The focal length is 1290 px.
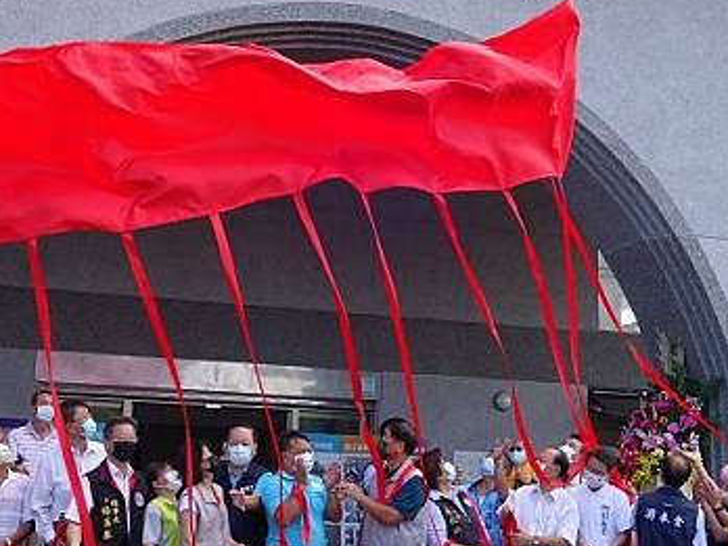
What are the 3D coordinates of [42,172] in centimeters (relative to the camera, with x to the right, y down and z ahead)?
(-123, -38, 489)

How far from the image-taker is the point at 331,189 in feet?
42.8

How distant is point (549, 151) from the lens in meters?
5.57

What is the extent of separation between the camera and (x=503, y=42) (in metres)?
5.88

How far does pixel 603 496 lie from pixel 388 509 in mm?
1672

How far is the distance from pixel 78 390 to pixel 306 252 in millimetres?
2697

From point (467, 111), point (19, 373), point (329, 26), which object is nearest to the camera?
point (467, 111)

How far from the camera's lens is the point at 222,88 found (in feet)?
16.1

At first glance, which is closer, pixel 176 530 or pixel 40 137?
pixel 40 137

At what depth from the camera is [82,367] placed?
12.0m

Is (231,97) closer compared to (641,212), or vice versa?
(231,97)

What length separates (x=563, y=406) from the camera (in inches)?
550

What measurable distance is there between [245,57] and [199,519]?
3.12 meters

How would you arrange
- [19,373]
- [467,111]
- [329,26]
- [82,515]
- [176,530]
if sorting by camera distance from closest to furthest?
[82,515] → [467,111] → [176,530] → [329,26] → [19,373]

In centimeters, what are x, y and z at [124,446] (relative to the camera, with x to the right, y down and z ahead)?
(-135, 97, 729)

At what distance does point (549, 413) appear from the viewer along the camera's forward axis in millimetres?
13797

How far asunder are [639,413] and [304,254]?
4.18 metres

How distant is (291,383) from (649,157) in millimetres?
4391

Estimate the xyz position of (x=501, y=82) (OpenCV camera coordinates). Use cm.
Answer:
(57, -79, 534)

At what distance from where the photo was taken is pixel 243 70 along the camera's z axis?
192 inches

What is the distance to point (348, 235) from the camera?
1322cm

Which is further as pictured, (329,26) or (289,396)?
(289,396)

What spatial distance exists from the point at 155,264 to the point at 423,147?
7753 millimetres
